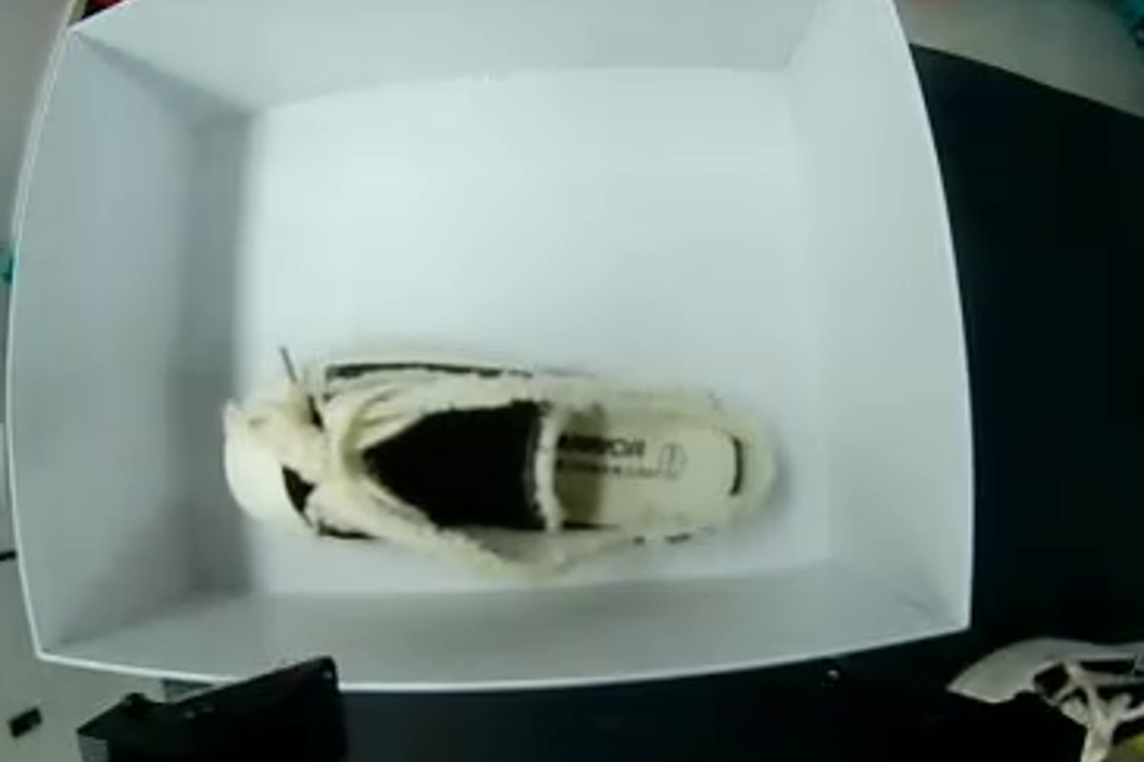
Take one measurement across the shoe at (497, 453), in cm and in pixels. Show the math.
True size: about 8.3 cm
Endpoints: (488, 572), (504, 372)
Apparent size = sqrt((504 - 488)^2 + (572 - 372)^2) = 201 px
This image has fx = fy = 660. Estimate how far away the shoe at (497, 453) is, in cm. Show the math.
Depth = focal length * true size / apparent size = 660 * 8.3 / 201 = 27.3 cm
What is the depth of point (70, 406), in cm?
24.3
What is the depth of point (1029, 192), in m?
0.344
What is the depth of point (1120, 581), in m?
0.345
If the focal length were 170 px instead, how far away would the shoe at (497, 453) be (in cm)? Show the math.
Depth = focal length * true size / apparent size = 170 * 8.3 / 201 = 7.0 cm
